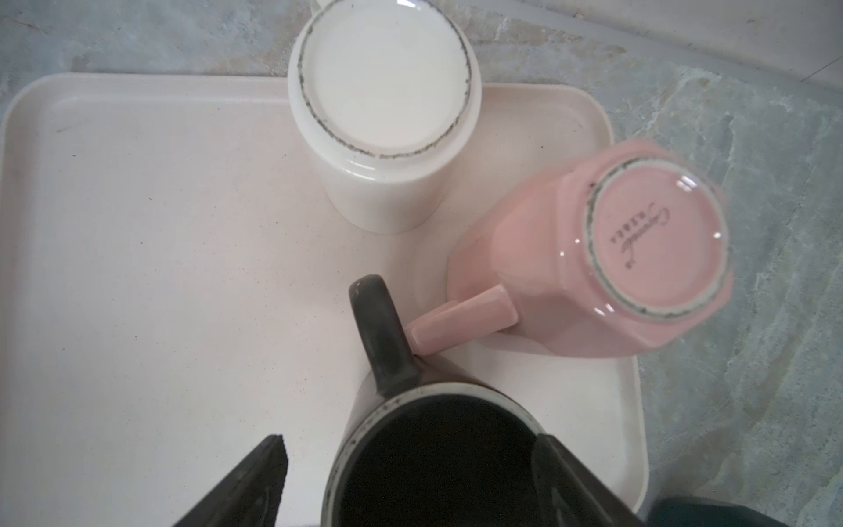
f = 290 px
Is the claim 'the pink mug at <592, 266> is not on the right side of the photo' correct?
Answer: No.
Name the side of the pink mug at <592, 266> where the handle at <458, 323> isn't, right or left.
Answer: Right.
